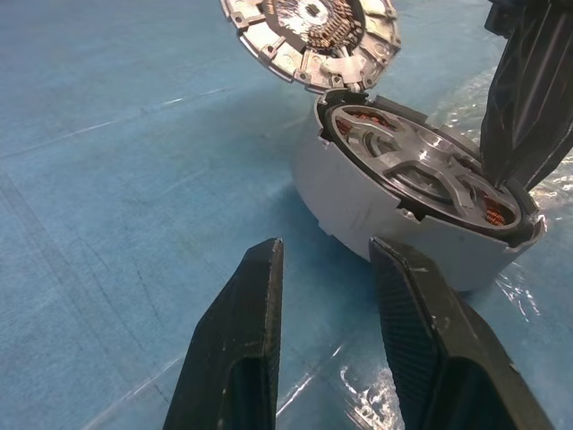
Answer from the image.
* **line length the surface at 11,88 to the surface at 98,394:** 8.4 inches
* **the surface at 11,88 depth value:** 8.5 inches
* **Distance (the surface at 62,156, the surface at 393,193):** 6.4 inches
